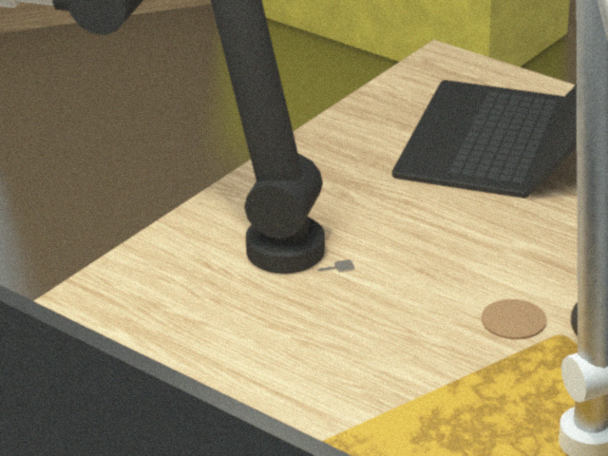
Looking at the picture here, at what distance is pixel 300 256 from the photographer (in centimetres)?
234.4

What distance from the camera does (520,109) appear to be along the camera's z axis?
270.9cm

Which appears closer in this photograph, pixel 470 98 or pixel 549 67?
pixel 470 98

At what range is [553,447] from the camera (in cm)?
204.1

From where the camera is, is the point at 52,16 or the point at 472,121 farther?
the point at 52,16

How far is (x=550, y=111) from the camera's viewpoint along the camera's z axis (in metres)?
2.702

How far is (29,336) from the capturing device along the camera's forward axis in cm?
178.3

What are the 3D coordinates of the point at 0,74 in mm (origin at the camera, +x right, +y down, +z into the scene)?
(-740, -374, 4187)

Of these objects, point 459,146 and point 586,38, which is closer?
point 586,38

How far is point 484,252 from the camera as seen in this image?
94.34 inches

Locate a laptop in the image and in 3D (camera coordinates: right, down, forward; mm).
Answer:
(489,139), at (285, -136, 2635)

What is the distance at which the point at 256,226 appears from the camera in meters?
2.336

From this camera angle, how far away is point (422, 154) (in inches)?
102.38

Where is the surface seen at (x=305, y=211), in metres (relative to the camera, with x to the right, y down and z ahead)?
(0.002, -0.022, 2.310)

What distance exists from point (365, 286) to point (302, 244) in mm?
105

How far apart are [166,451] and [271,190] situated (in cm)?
64.4

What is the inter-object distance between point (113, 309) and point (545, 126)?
0.775 meters

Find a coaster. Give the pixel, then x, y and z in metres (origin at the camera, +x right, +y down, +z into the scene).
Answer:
[514, 319], at (0.276, 0.120, 2.255)

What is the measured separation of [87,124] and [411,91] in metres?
1.358
